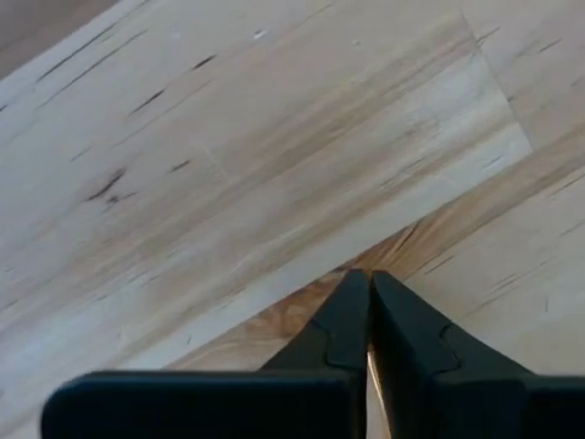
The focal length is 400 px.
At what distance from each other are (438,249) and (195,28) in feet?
0.260

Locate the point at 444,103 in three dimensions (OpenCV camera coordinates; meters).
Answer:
(0.036, -0.028, 0.092)

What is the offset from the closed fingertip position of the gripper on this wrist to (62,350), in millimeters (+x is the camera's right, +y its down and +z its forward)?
(-81, 15, 2)

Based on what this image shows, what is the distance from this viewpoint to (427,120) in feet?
0.304

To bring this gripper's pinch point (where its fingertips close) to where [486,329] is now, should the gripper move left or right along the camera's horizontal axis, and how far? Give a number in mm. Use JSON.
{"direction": "right", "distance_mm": 31}

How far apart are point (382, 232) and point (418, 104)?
3.2cm

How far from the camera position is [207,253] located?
0.103m

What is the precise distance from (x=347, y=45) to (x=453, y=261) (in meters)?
0.059

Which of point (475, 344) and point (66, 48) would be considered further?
point (66, 48)

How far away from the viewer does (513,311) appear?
9.7 centimetres

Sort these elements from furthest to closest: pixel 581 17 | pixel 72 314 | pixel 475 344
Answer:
pixel 72 314, pixel 581 17, pixel 475 344

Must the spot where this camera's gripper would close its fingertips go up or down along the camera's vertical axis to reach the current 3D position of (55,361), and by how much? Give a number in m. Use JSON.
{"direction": "down", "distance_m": 0.018}

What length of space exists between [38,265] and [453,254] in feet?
0.351

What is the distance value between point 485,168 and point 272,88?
0.055 metres

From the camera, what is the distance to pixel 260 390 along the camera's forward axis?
0.034 meters

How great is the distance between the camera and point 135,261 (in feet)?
0.344

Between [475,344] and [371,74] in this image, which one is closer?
[475,344]

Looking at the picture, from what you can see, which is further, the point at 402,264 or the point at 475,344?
the point at 402,264

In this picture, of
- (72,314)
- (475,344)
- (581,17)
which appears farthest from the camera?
(72,314)

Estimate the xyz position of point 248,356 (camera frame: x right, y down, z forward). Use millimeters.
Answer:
(-12, 36, 106)

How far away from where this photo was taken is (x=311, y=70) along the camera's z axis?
0.307ft

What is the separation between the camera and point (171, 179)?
101 millimetres

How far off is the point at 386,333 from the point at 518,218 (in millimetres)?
48

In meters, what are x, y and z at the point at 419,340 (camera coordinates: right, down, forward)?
(0.021, 0.020, 0.063)

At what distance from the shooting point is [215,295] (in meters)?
0.104

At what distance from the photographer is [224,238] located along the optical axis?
0.102 meters

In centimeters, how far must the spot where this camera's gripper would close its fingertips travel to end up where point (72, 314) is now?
7.8
